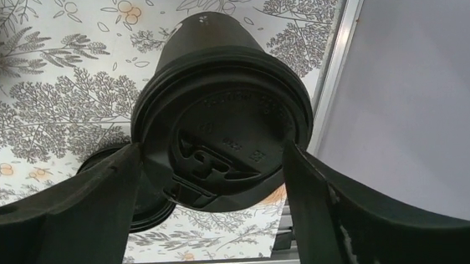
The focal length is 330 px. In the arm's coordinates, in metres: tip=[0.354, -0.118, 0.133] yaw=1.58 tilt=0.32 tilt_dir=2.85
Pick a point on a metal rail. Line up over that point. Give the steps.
Metal rail: at (349, 12)
Where the gripper would land: (211, 144)
Offset right in the image ≈ 0.117 m
Offset up in the image ≈ 0.022 m
Image right, in the arm's axes = (cos(yaw), sin(yaw)) = (cos(1.58), sin(1.58)) = (-0.009, 1.000)
Image up, in the arm's axes = (-sin(yaw), cos(yaw)) = (-1.000, -0.009)
Move = offset right * image right + offset up * image up = 0.117 * (-0.009, 1.000) + 0.022 * (-1.000, -0.009) = (-0.023, 0.117) m
New position = tip + move = (0.354, -0.118) + (-0.023, 0.117) = (0.331, -0.001) m
Length of the move = sqrt((-0.023)^2 + 0.117^2) = 0.119 m
Lined up before moving (within 0.02 m)? 0.119 >= 0.02, so no
